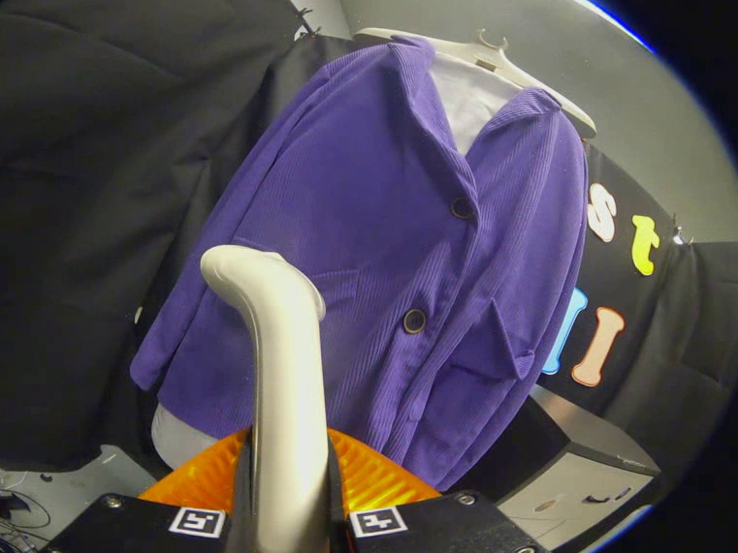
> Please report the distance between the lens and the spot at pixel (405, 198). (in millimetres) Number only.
274
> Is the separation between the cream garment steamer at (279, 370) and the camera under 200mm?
yep
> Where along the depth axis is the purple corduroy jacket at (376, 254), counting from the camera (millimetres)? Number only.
275
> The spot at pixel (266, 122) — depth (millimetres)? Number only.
804
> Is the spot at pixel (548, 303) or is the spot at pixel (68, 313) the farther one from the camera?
spot at pixel (68, 313)
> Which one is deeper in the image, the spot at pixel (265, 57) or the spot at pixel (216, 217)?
spot at pixel (265, 57)
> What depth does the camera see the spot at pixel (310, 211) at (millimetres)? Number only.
273
